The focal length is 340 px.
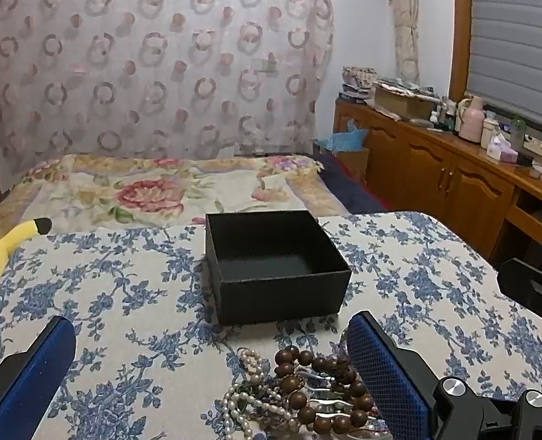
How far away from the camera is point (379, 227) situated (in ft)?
1.729

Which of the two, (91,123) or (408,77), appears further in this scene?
(408,77)

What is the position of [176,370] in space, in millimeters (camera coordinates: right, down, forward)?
(-77, 129, 260)

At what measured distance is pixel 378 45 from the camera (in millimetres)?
2274

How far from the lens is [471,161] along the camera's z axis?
136.6cm

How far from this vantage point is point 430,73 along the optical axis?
1966 mm

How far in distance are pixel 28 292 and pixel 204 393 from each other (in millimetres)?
234

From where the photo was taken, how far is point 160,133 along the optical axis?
2078 mm

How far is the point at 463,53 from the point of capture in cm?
168.4

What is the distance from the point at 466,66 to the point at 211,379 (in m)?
2.243

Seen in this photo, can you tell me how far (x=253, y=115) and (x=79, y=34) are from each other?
4.164 ft

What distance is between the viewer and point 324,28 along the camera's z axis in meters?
2.073

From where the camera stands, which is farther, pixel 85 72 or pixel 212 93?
pixel 212 93

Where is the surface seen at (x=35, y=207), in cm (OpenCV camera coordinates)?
(-77.0, -4.5, 92.2)

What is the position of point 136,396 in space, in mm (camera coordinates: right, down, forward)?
(-102, 143, 229)

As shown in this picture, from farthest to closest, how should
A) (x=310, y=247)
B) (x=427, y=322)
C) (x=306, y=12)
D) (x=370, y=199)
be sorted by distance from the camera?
(x=306, y=12)
(x=370, y=199)
(x=310, y=247)
(x=427, y=322)

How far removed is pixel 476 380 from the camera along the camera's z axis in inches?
10.63

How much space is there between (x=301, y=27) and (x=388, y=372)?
2.367 m

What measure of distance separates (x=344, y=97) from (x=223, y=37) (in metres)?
0.970

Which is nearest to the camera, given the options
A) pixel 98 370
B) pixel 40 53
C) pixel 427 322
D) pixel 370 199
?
pixel 98 370

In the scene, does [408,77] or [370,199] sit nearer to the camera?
[370,199]

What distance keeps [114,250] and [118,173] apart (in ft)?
3.461

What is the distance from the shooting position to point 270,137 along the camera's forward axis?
2.326 m
